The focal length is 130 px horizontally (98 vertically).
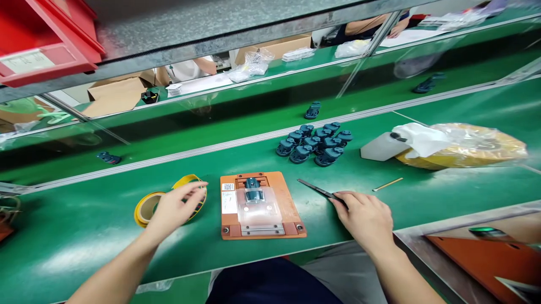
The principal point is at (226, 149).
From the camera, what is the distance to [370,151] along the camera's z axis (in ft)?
1.229

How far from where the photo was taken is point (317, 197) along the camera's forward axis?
34.5cm

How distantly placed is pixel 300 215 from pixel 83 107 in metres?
1.766

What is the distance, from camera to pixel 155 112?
978mm

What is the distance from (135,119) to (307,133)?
3.661 ft

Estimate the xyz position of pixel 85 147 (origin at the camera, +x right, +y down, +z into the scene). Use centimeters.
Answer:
(-129.9, -2.6, 123.2)

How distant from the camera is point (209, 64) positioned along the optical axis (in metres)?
0.962

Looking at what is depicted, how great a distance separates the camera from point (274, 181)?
1.220 feet

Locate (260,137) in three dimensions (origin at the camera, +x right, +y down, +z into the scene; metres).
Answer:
(0.124, -0.058, 0.485)

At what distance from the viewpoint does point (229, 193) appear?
1.245 feet

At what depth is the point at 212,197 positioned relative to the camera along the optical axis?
387mm

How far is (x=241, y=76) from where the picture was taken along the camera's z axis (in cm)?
89.0

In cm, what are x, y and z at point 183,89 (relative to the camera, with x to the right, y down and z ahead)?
(-30.4, -56.6, 94.5)

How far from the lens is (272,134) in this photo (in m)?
0.490
